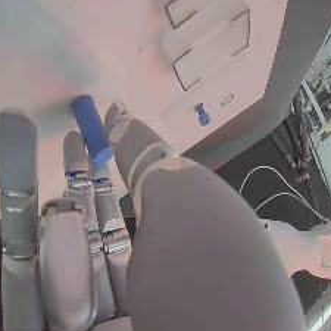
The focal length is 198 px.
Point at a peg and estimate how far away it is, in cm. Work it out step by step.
Pixel: (91, 131)
Opposite edges: (79, 98), (105, 162)
Apparent size = sqrt((105 - 79)**2 + (162 - 98)**2) = 69 px
Real size ~ 4.3 cm
Depth = focal length * real size / apparent size = 198 * 4.3 / 69 = 12.3 cm
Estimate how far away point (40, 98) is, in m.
0.117
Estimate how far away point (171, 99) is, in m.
0.196
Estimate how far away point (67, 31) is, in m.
0.090
